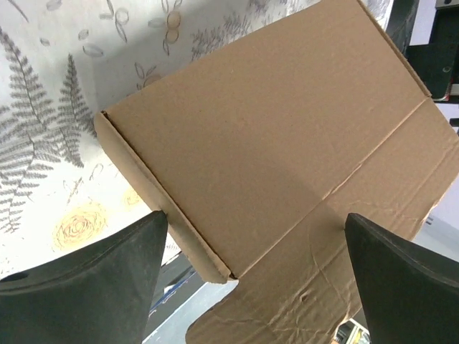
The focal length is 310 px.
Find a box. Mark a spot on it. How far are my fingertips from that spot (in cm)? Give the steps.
Where the fingertips would meet: pixel (258, 214), depth ~ 14.9 cm
Box: pixel (293, 134), depth ~ 15.7 cm
Forward = object depth - fingertip depth = 15.7 - 14.9 = 0.8 cm
Right of the fingertips ~ 1.8 cm
Down from the fingertips ~ -4.0 cm
Distance = sqrt(forward**2 + right**2 + down**2) = sqrt(0.8**2 + 1.8**2 + (-4.0)**2) = 4.5 cm
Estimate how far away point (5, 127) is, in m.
0.126
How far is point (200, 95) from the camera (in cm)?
14.4
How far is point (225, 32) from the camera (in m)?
0.205
